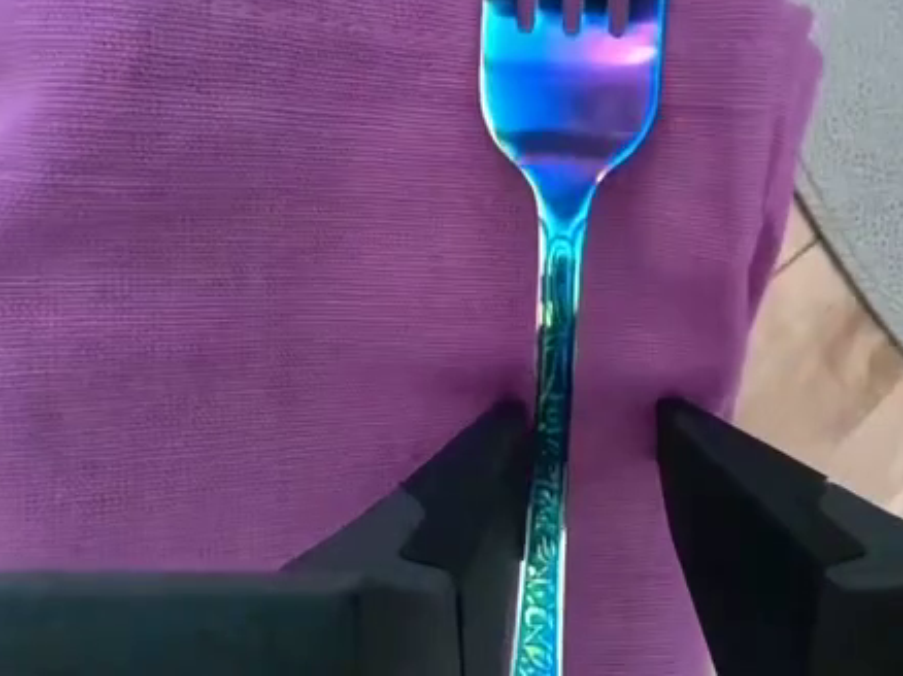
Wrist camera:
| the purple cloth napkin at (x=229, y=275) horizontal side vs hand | left |
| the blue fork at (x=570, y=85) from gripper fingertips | 5 centimetres |
